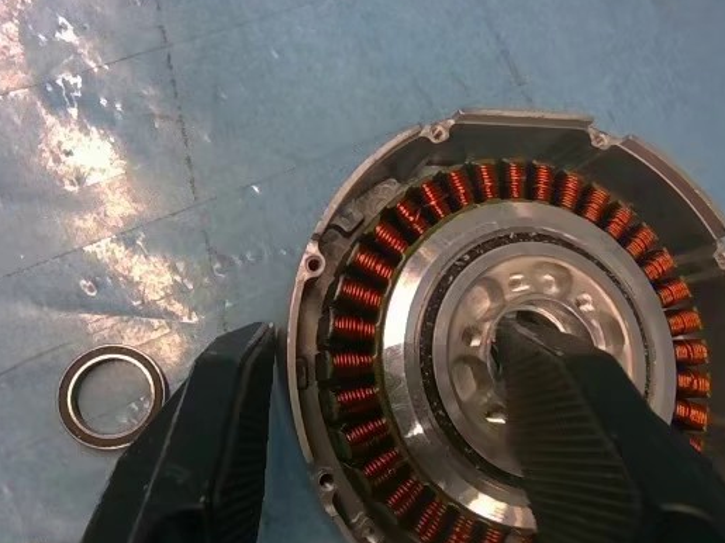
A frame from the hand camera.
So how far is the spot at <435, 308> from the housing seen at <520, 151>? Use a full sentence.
The straight-line distance between the spot at <435, 308> and the housing seen at <520, 151> is 3.9 cm.
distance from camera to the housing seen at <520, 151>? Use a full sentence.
The housing seen at <520, 151> has a depth from the camera of 11.6 cm.
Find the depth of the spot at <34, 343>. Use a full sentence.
From where the picture was taken, the spot at <34, 343> is about 10.5 cm away.
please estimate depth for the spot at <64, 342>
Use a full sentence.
The spot at <64, 342> is at a depth of 10.7 cm.
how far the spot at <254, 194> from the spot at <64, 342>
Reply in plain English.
Straight-line distance, the spot at <254, 194> to the spot at <64, 342>: 5.1 cm.
